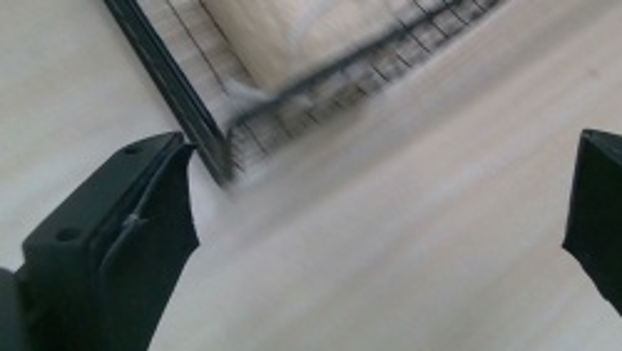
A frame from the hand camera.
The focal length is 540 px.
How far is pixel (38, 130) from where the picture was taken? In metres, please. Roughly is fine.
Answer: Roughly 0.22 m.
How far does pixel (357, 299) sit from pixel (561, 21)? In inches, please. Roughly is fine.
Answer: Estimated: 7 in.
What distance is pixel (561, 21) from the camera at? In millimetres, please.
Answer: About 267 mm.
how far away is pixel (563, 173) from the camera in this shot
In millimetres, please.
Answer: Approximately 248 mm.
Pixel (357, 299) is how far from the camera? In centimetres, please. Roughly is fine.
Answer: Depth: 22 cm.
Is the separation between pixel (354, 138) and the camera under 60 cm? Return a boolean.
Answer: True
